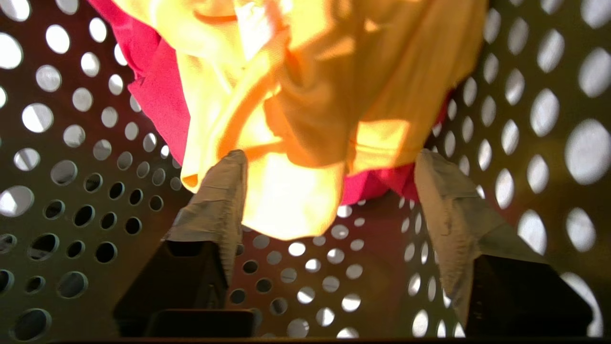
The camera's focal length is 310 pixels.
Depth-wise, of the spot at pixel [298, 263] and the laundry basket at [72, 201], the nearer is the laundry basket at [72, 201].
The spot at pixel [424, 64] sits 170 millimeters from the camera.
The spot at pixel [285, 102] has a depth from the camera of 151 millimeters.
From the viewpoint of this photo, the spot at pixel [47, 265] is 204 millimeters away.
